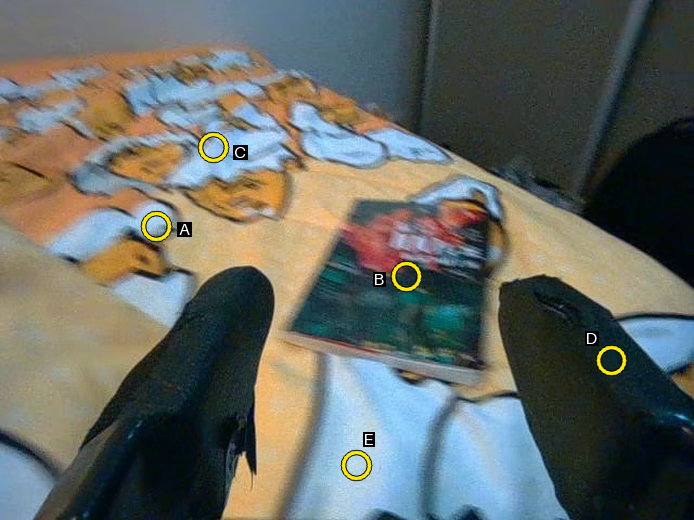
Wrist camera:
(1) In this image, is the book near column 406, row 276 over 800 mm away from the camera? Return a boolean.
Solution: False
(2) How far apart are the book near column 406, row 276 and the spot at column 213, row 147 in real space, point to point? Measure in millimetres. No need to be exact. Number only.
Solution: 360
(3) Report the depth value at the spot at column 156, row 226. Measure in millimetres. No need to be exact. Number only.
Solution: 415
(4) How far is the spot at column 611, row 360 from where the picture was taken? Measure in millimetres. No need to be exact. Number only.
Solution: 68
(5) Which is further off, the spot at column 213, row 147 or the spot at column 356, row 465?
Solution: spot at column 213, row 147
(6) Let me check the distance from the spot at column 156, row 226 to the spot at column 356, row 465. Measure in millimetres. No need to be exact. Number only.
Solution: 297
